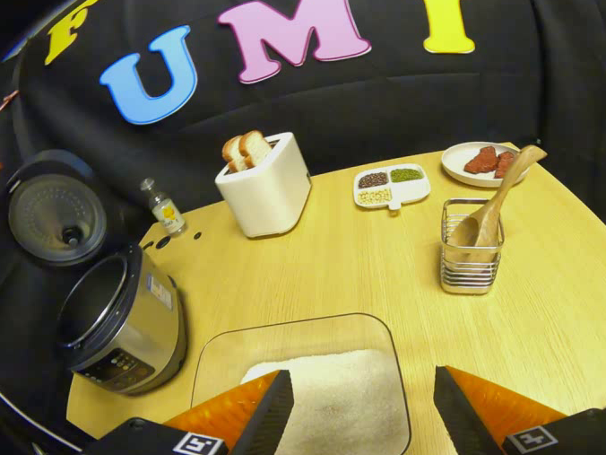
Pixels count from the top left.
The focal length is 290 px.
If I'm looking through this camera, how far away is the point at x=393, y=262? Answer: 421 mm
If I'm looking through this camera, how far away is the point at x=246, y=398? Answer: 108 mm
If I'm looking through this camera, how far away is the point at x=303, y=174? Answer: 682 mm
